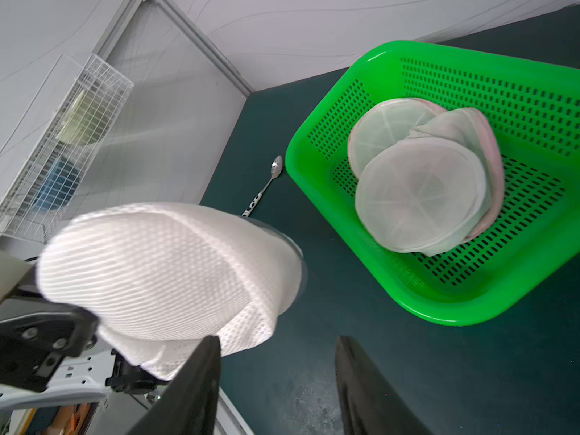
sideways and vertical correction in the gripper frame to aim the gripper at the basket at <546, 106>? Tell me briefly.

Move 11.4 inches right and 2.6 inches up.

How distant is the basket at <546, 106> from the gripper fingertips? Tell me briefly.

Looks like 14.6 inches.

